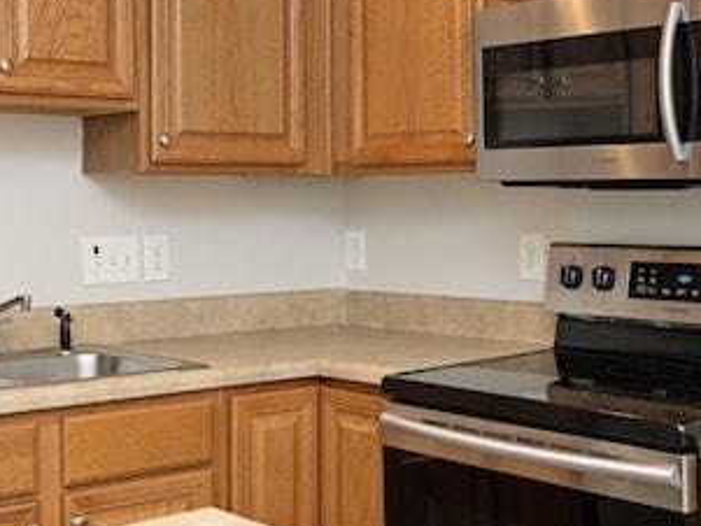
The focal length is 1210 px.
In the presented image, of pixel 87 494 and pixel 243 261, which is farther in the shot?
pixel 243 261

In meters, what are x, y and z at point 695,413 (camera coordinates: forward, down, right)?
(2.17, 0.26, 0.60)

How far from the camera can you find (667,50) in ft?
7.71

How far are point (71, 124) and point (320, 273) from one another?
0.94 m

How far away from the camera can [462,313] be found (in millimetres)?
3314

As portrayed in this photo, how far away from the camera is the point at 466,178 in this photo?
335 centimetres

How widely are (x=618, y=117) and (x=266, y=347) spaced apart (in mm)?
1078

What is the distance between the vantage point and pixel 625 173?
2.49 meters

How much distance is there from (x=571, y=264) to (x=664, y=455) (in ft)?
2.91

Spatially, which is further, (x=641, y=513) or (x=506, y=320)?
(x=506, y=320)

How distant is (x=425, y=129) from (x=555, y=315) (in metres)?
0.57

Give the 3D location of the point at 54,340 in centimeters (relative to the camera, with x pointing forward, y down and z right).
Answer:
(304, 20, -75)

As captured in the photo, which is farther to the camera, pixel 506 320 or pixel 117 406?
pixel 506 320

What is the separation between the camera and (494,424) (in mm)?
2412

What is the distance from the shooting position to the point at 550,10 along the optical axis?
2.62m

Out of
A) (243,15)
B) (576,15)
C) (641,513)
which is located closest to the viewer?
(641,513)

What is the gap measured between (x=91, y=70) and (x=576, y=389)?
130cm

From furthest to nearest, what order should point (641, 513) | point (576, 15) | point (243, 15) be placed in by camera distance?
point (243, 15) > point (576, 15) > point (641, 513)

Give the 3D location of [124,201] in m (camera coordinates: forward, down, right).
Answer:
(3.21, -0.16, -0.60)

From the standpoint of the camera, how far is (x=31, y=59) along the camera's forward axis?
2663 mm

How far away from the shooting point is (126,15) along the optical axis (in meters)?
2.82

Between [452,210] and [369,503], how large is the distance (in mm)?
930

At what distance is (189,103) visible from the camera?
2.95 m
